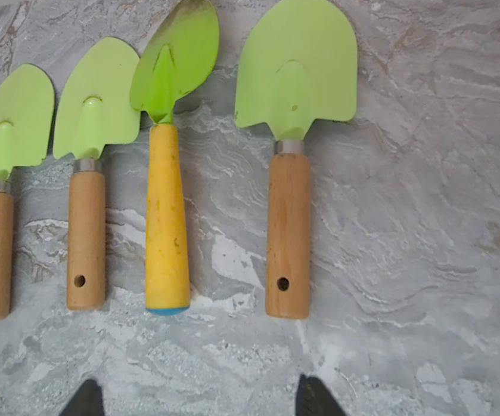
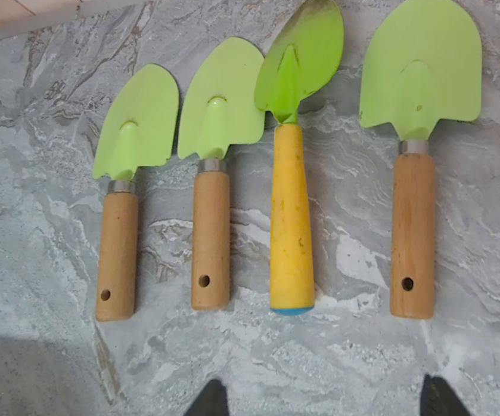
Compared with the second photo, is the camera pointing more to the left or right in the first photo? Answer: right
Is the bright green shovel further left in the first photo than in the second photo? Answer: yes
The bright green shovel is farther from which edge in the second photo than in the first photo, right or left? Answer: left
